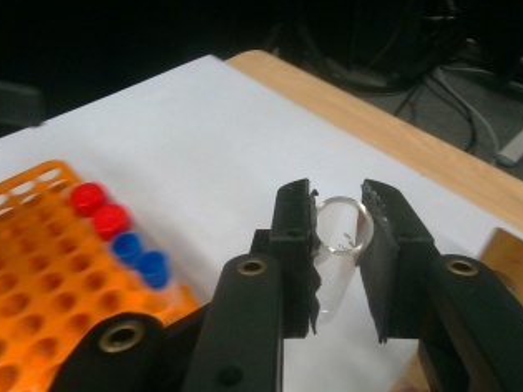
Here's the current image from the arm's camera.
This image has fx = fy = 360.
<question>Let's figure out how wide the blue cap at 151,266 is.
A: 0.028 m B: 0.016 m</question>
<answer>B: 0.016 m</answer>
